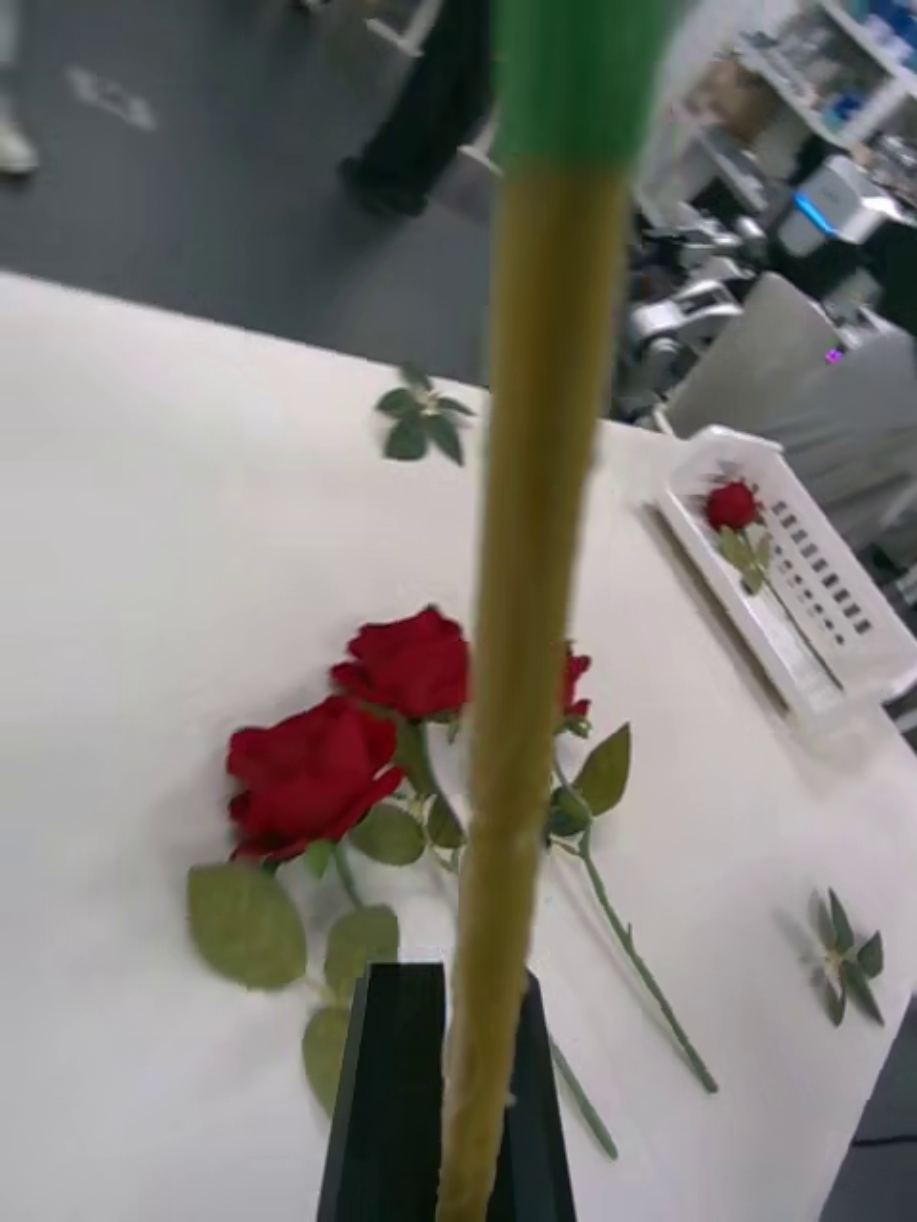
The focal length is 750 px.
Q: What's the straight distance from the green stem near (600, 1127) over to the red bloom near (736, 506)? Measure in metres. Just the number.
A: 0.782
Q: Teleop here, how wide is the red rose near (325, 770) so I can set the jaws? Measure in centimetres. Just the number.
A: 8.5
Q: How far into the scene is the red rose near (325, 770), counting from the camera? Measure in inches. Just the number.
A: 13.1
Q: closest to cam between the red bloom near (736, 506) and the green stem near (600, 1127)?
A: green stem
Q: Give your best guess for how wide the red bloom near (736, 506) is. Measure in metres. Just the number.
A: 0.060
